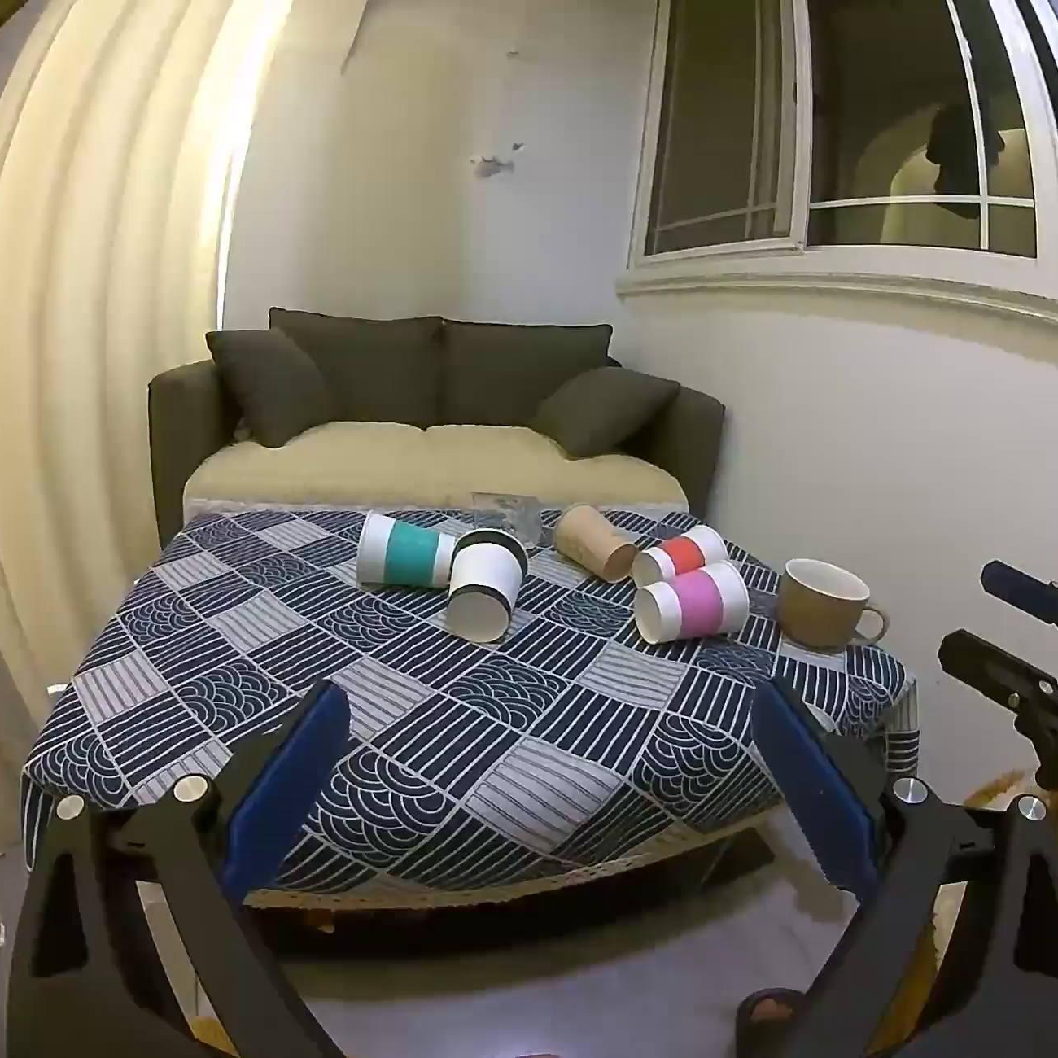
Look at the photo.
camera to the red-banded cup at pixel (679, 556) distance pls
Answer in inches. 20.8 inches
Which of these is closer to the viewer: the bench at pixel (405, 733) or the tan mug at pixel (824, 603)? the bench
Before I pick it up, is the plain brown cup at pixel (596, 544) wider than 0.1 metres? no
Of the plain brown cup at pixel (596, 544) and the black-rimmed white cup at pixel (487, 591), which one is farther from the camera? the plain brown cup
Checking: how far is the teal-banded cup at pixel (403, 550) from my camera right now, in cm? 47.3 centimetres
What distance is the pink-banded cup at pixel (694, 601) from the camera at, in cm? 44.2 centimetres
